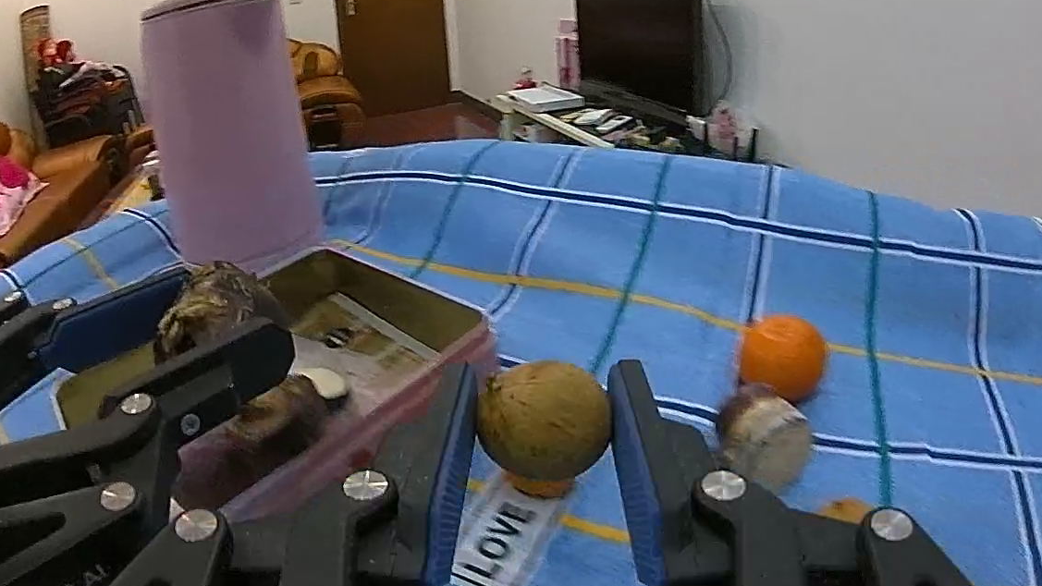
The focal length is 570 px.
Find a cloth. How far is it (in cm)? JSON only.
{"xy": [985, 343], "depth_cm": 26.4}
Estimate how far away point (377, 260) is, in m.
0.425
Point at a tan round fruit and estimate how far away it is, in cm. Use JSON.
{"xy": [543, 413], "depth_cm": 10.5}
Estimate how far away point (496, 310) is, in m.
0.356
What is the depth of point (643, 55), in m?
1.923
